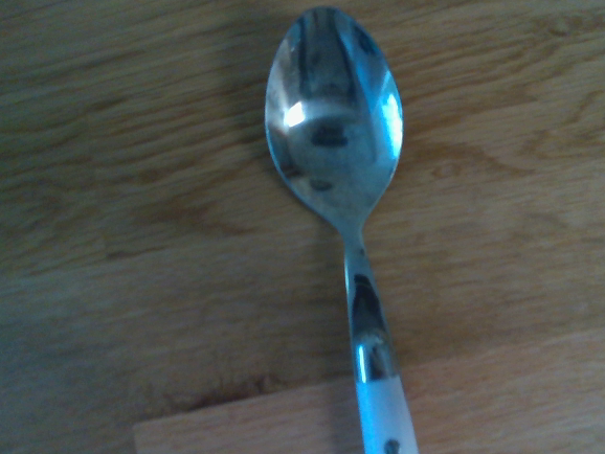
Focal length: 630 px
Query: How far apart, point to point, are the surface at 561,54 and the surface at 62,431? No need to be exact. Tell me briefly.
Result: 0.20 m
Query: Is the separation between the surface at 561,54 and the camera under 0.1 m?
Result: No
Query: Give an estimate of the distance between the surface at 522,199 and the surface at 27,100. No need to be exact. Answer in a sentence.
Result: They're about 0.17 m apart.
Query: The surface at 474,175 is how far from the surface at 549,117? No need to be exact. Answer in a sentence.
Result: I get 0.03 m.
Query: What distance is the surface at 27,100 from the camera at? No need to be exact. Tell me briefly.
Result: Close to 0.22 m.
